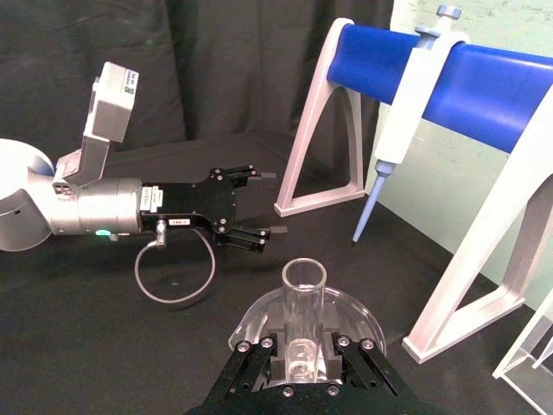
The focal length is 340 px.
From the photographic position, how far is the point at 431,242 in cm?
49.4

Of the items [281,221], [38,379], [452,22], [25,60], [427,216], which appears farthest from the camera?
[427,216]

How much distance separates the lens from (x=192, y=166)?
0.676m

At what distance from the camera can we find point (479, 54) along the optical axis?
28.0cm

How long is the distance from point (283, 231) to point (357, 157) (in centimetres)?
25.0

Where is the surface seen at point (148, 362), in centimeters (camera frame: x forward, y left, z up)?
(32.4, 12.2, -14.8)

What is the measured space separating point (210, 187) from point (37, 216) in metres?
0.163

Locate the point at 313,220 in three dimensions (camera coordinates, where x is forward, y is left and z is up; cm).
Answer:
(53.2, -5.8, -2.0)

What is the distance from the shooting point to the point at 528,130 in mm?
240

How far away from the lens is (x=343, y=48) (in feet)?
1.375

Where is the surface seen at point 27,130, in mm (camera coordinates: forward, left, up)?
(621, 458, 144)

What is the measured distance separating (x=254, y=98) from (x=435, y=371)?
65.6cm

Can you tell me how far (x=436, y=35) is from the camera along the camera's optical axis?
281 millimetres

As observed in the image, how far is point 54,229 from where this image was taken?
0.317 meters

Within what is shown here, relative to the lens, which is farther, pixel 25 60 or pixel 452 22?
pixel 25 60

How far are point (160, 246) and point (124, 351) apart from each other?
0.364 feet

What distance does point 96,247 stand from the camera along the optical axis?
0.458m

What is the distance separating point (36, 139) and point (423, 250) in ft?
2.307

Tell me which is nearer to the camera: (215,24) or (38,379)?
(38,379)

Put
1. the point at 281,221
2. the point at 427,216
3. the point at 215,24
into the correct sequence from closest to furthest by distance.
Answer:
the point at 281,221 < the point at 215,24 < the point at 427,216

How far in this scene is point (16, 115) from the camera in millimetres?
601

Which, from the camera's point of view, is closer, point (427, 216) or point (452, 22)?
point (452, 22)

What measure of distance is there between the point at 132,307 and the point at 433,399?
318mm
